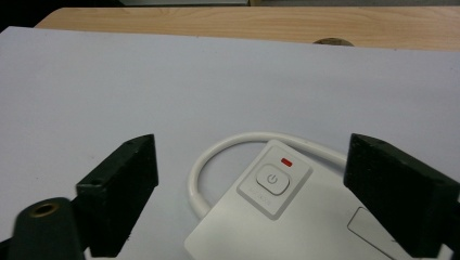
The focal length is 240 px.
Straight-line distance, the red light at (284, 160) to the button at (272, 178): 1.4 centimetres.
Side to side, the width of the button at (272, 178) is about 1.8 centimetres.
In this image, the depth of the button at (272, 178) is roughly 13.8 centimetres.
